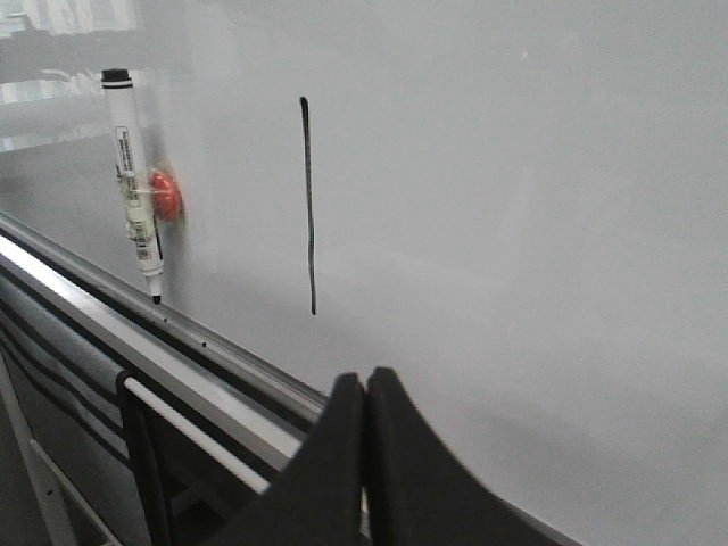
[request] What is the distance between the camera and the spot at pixel (444, 405)? Answer in cm. Digits only.
[reply] 23.7
[request] What distance separates the spot at pixel (689, 214) from the spot at pixel (568, 52)? Answer in cm. Digits only.
[reply] 5.5
[request] How far away does the spot at pixel (568, 52) sit from the point where this was shot? Answer in cm. Digits only.
[reply] 15.8
[request] From where this photo was taken, how far away is the spot at pixel (413, 130)? Answer in cm. Digits only.
[reply] 20.0
[request] Find the depth of the spot at pixel (477, 345). Answer in cm. Digits only.
[reply] 21.3
[request] Work out how far the spot at pixel (444, 405) is from the spot at pixel (671, 155). Answer in cm. Digits only.
[reply] 13.5
[request] Given the spot at pixel (93, 156) and the spot at pixel (671, 155), return the one farther from the camera.
[reply] spot at pixel (93, 156)
[request] Is the camera more than 20 cm away from the spot at pixel (689, 214)? Yes or no?
[reply] No
